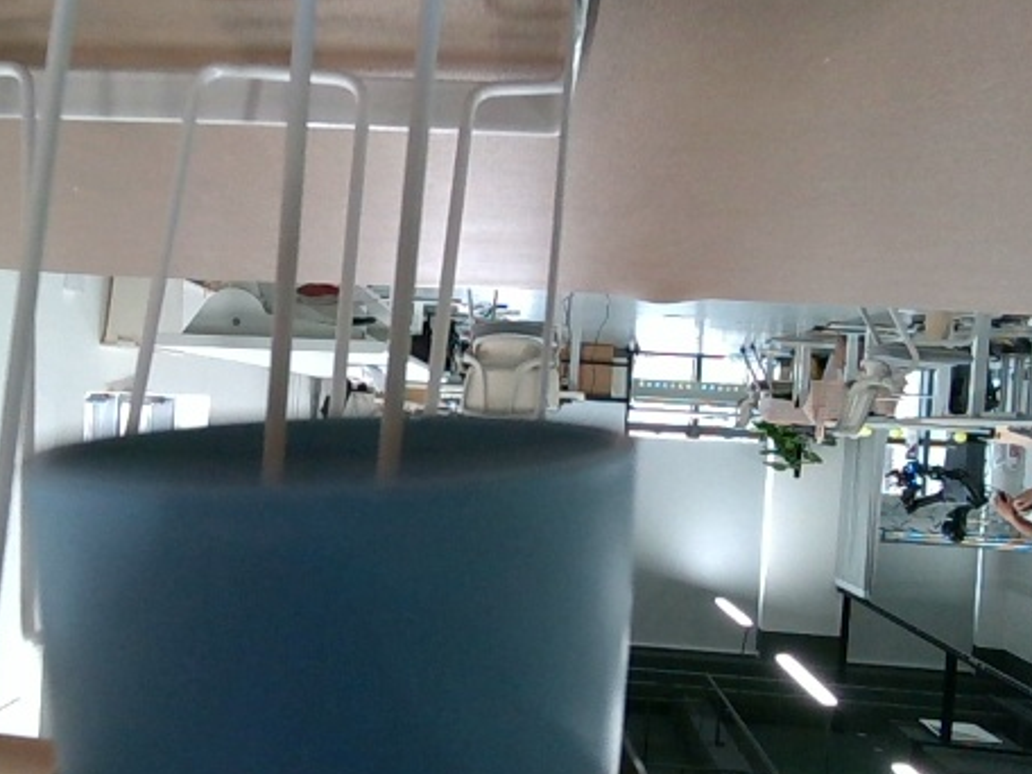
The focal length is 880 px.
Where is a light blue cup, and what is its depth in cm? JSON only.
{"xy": [336, 689], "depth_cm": 9.3}
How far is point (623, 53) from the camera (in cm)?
20.3
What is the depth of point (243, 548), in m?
0.090
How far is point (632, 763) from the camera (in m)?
0.136
